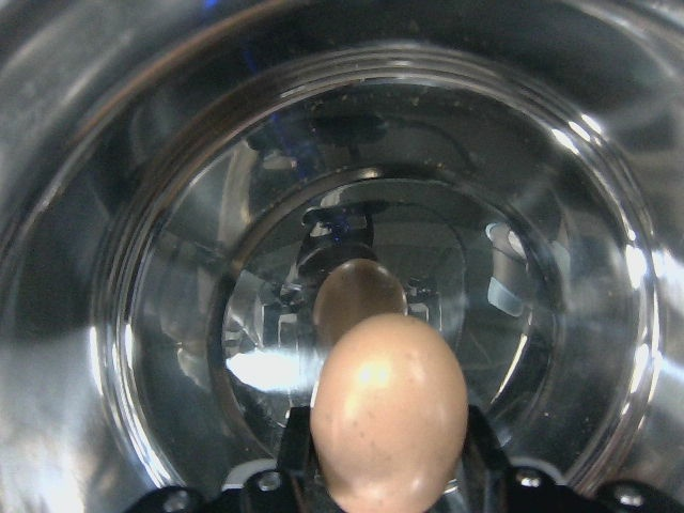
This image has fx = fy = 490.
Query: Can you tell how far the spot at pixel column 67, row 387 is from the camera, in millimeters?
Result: It's about 180 mm away.
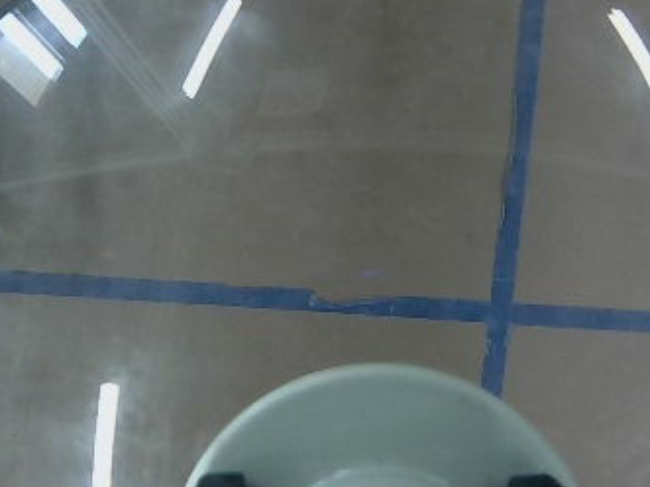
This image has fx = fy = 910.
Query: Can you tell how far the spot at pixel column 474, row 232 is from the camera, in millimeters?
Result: It's about 394 mm away.
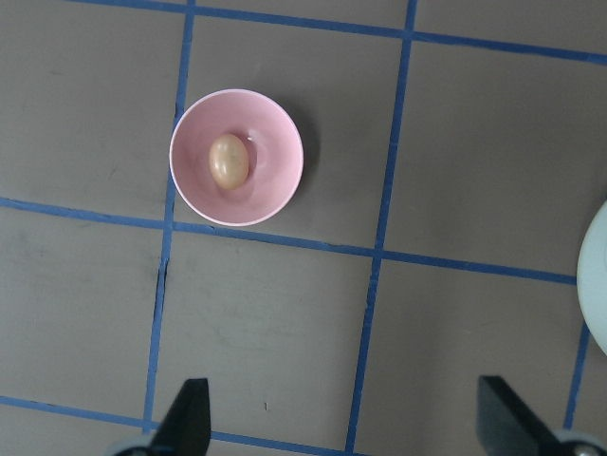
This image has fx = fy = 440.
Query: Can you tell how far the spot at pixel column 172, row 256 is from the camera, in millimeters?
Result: It's about 506 mm away.
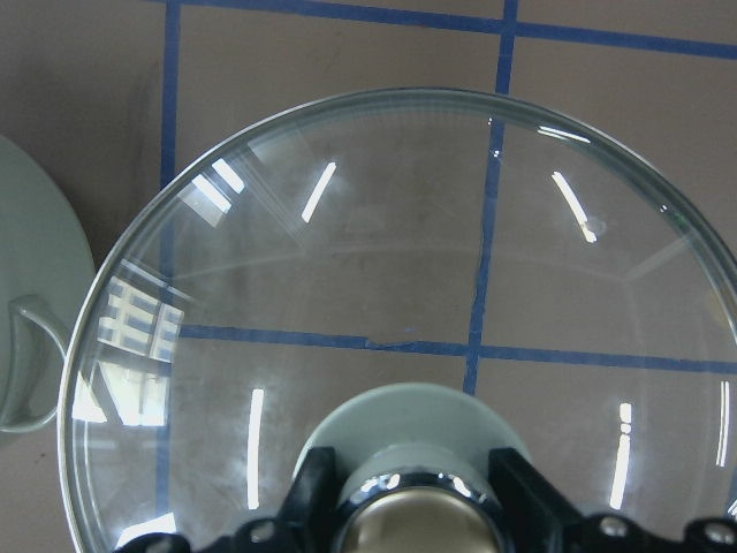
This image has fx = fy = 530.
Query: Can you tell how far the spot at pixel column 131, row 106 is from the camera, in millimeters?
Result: It's about 377 mm away.
